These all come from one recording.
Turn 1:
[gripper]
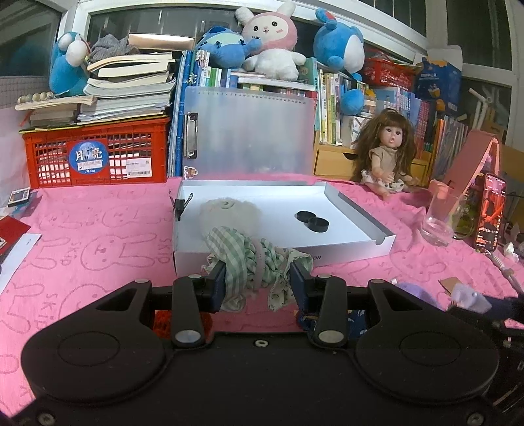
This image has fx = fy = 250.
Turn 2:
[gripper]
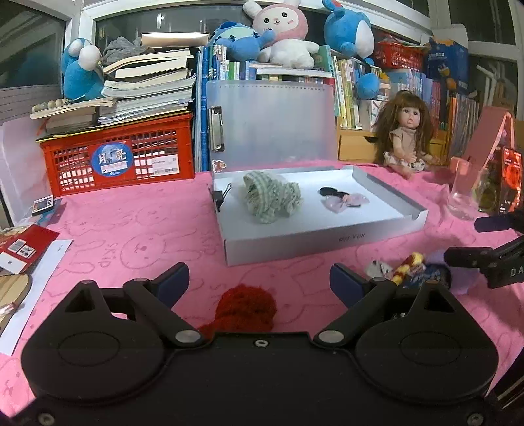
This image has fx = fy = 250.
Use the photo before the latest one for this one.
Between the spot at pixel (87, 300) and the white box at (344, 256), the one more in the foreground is the spot at pixel (87, 300).
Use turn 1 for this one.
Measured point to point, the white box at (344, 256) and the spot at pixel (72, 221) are 0.414 metres apart.
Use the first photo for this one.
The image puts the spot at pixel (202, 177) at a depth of 0.519 metres.
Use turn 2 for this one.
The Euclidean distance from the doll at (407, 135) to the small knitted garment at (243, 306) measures 0.636 metres.
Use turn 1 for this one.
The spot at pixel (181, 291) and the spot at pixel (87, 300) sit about 0.189 metres from each other.
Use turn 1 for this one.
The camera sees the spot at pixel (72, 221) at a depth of 0.311 metres.
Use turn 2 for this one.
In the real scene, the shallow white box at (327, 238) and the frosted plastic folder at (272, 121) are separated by 0.358 metres, point to point.
